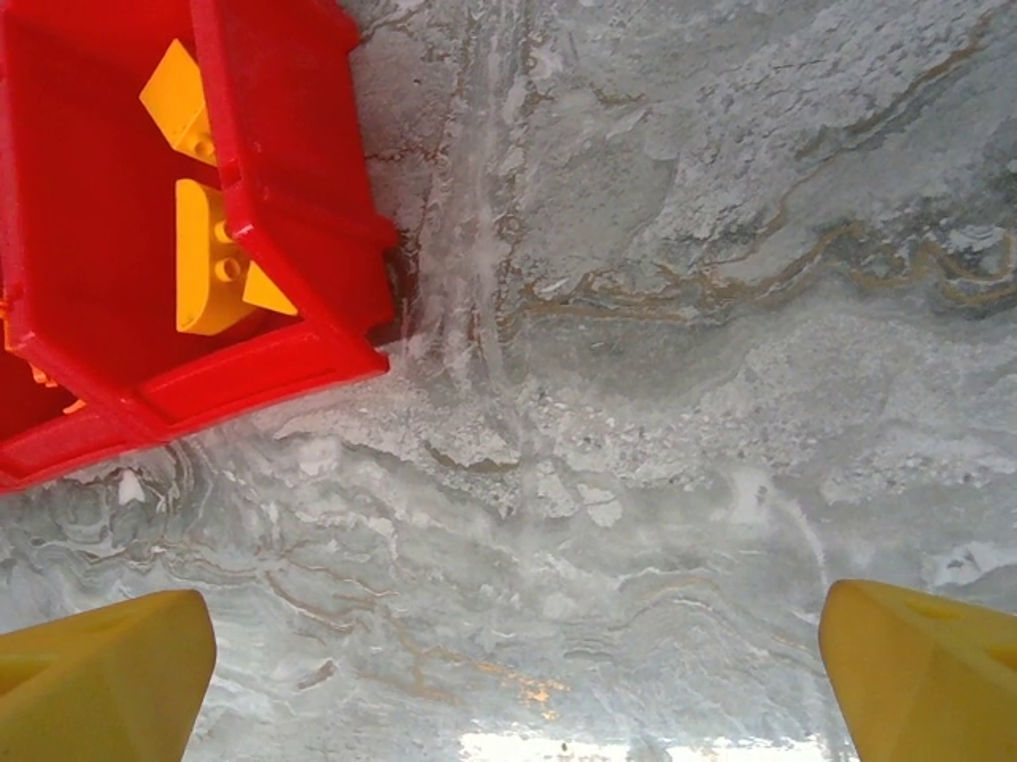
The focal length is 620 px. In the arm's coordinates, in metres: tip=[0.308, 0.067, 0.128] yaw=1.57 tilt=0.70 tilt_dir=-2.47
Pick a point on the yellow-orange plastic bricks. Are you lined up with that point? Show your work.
Yellow-orange plastic bricks: pixel (207, 253)
Spot straight below the gripper: (684, 522)
Error right in the picture ~ -0.171 m
Error up in the picture ~ 0.102 m
Picture right, in the arm's axes = (cos(yaw), sin(yaw)) = (cos(1.57), sin(1.57)) = (0.001, 1.000)
Picture up, in the arm's axes = (-sin(yaw), cos(yaw)) = (-1.000, 0.001)
Move = error right * picture right + error up * picture up = -0.171 * (0.001, 1.000) + 0.102 * (-1.000, 0.001) = (-0.102, -0.171) m
New position = tip + move = (0.308, 0.067) + (-0.102, -0.171) = (0.206, -0.104) m
Distance to move = sqrt((-0.102)**2 + (-0.171)**2) = 0.199 m
Lined up (within 0.02 m)? 0.199 >= 0.02, so no
